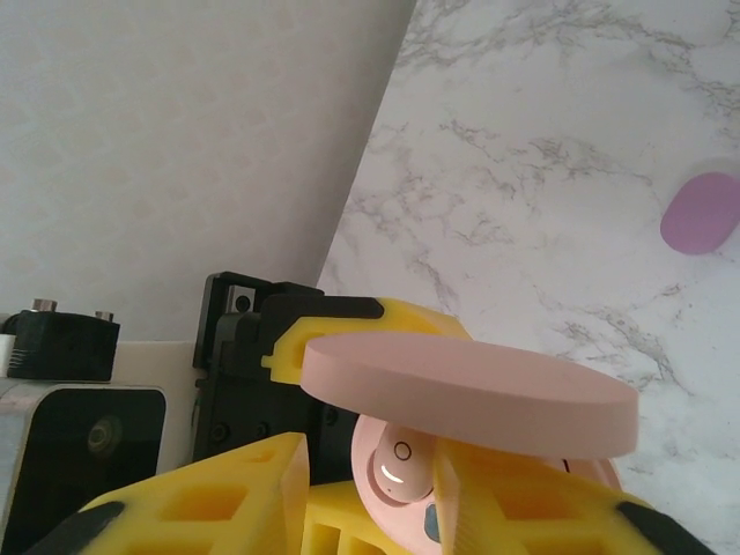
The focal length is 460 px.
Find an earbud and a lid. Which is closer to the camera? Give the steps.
Earbud: pixel (399, 468), depth: about 9.7 cm
Lid: pixel (463, 393), depth: about 6.3 cm
Comparison: 6.3 < 9.7
Closer: lid
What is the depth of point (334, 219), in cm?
76.8
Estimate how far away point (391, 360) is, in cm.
7.5
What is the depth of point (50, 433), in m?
0.09
